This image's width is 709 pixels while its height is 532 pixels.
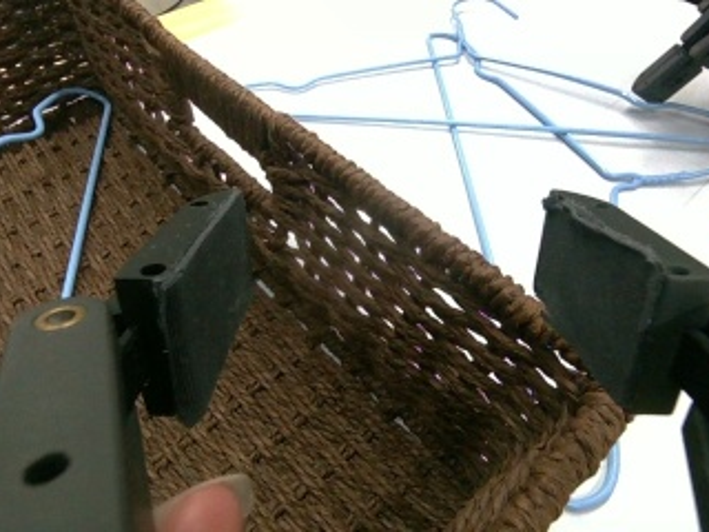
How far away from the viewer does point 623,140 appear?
356mm

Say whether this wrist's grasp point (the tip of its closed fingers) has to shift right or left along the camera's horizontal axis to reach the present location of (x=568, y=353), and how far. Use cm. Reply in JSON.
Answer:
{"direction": "right", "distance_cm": 4.7}

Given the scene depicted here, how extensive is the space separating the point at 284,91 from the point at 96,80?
135mm

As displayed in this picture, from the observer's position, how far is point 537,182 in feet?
1.07

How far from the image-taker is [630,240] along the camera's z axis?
0.08 m

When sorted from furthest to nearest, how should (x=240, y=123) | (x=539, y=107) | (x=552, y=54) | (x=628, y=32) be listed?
1. (x=628, y=32)
2. (x=552, y=54)
3. (x=539, y=107)
4. (x=240, y=123)

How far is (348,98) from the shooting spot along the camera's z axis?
379 millimetres

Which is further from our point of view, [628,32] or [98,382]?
[628,32]

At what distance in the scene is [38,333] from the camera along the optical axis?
0.07 meters

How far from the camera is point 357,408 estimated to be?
22.6 cm

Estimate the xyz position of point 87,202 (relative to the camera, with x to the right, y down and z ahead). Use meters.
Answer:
(-0.162, -0.038, 0.293)

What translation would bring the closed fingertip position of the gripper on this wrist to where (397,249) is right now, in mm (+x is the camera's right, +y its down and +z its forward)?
(8, -1, 52)

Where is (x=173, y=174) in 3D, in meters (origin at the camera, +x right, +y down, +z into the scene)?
(-0.116, -0.059, 0.309)

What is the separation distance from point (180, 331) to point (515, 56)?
0.43 meters

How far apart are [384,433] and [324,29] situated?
37.2 cm

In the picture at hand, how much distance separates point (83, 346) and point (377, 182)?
0.11 meters

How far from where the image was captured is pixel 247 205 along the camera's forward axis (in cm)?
23.5

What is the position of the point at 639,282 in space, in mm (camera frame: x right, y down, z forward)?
(47, 3, 79)

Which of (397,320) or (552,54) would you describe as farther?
(552,54)

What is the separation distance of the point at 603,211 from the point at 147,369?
0.09 metres

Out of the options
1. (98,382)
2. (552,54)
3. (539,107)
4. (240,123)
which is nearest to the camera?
(98,382)

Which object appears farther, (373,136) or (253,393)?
(373,136)

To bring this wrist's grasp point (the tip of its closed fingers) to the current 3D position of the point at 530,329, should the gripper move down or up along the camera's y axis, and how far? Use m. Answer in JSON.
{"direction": "down", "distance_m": 0.021}

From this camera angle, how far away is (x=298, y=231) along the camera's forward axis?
8.20 inches

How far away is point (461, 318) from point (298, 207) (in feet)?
0.28

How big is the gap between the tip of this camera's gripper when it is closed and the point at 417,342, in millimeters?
75

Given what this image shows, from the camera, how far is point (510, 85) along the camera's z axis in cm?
39.7
